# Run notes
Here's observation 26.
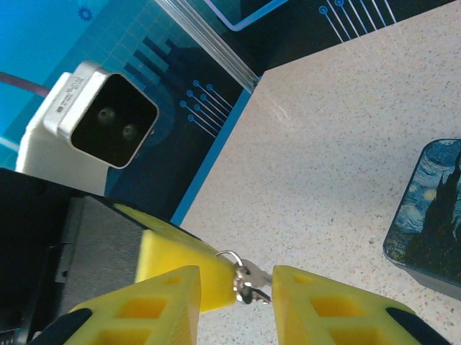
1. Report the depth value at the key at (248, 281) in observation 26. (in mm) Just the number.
110
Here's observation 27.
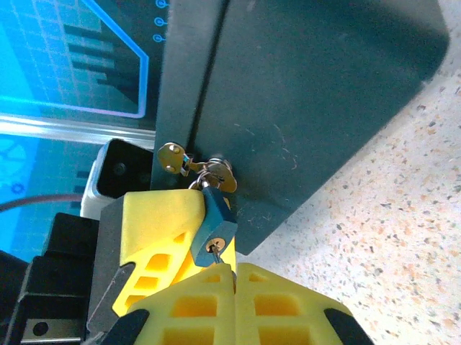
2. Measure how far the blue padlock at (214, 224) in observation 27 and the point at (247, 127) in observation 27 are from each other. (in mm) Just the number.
39
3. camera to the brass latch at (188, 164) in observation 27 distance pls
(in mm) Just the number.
127
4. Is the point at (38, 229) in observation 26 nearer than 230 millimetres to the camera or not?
Yes.
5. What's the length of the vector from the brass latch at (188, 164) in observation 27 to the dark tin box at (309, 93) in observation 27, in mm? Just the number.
62
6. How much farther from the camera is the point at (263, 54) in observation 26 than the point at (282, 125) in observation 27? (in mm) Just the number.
669
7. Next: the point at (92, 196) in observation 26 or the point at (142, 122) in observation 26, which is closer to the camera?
point at (92, 196) in observation 26
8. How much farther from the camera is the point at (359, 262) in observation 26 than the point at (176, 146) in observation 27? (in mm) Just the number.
216
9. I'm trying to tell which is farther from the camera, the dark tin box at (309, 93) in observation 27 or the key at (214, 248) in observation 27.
key
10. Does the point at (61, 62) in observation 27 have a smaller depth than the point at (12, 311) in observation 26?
No.
